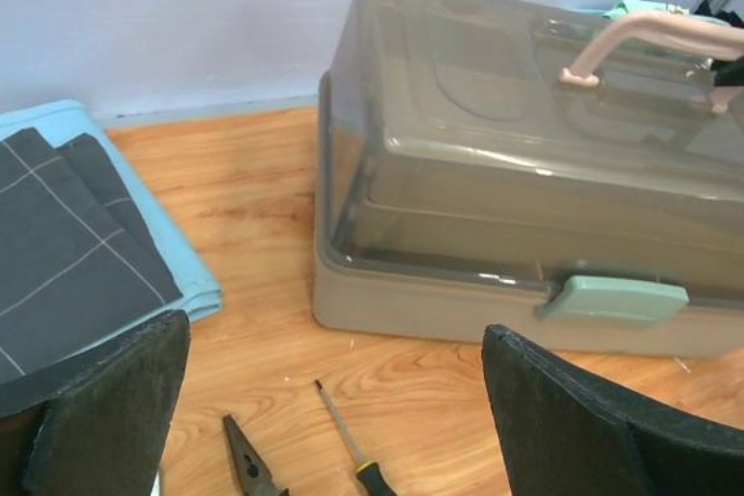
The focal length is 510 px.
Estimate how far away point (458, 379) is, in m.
0.43
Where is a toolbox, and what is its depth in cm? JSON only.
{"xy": [531, 164], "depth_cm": 27.9}
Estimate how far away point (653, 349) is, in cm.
44.7
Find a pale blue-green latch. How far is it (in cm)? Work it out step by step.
Position in the image: (627, 301)
Opposite edges: (555, 297), (686, 304)
Apparent span = √((686 − 555)² + (304 − 297)²) = 131 px
Actual span ≈ 9.2 cm
Distance from the camera = focal length × actual span / apparent span = 510 × 9.2 / 131 = 35.8 cm
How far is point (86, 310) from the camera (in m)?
0.35
